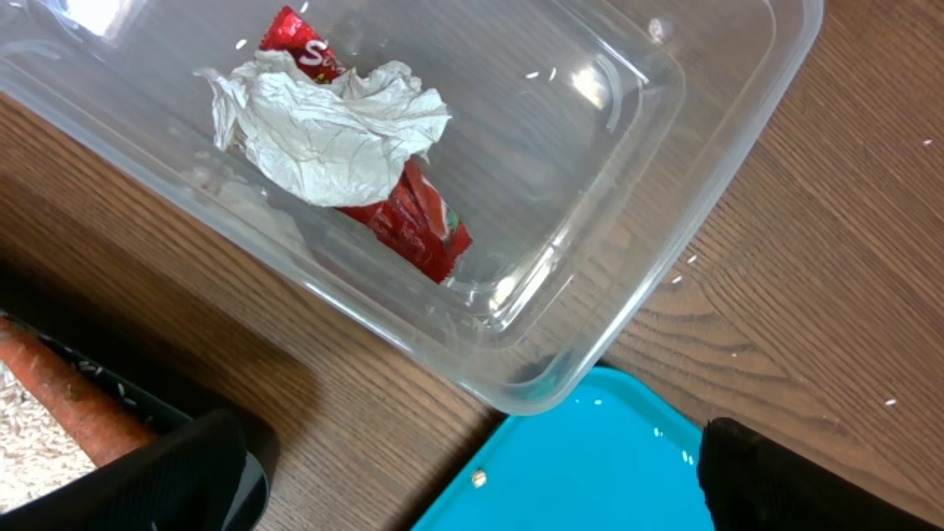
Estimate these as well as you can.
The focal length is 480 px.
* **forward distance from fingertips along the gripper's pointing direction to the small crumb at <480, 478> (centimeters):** 12
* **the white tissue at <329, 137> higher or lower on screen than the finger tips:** higher
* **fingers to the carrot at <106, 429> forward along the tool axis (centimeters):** 10
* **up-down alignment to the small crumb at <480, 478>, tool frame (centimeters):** down by 15
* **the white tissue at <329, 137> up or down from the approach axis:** up
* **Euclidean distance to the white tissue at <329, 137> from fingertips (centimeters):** 15
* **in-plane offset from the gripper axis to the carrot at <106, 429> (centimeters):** left by 18, then down by 10
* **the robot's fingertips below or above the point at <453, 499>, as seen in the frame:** above
